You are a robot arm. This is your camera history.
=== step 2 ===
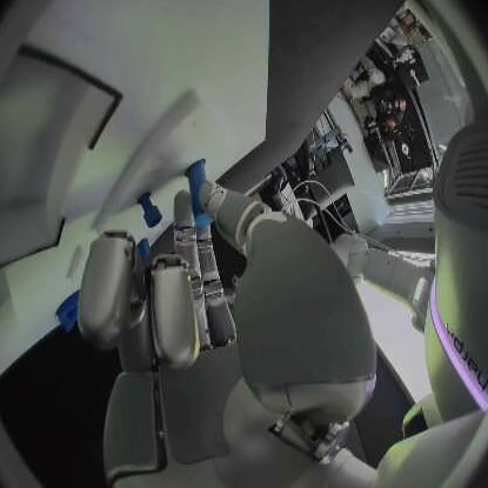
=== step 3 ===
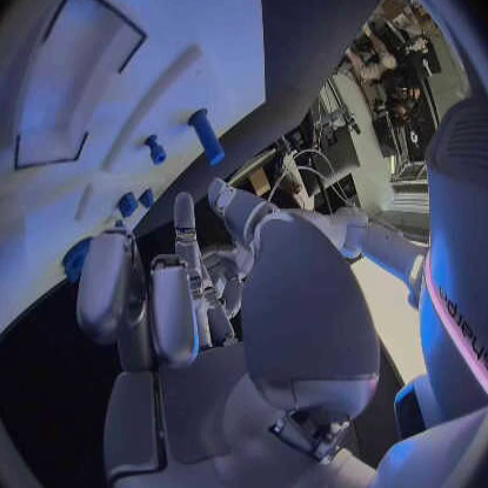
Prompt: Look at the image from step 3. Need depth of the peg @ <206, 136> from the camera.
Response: 5.2 in or so.

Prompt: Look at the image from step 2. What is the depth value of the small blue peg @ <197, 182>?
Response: Around 4.9 in.

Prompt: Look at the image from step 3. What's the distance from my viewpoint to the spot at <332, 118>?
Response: Maybe 42.8 in.

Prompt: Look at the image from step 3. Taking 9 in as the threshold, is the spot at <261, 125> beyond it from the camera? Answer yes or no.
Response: yes

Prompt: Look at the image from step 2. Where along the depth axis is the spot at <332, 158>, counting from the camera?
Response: I'd estimate 48.7 in.

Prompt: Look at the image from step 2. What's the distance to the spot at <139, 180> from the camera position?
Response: 3.6 in, roughly.

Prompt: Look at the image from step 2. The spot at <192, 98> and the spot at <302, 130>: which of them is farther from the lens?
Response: The spot at <302, 130> lies farther out.

